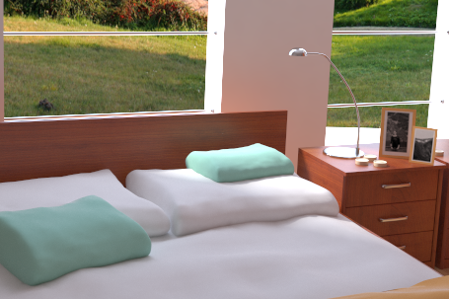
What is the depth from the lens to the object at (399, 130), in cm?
338.7
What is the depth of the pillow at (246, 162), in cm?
322.4
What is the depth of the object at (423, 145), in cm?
331.6
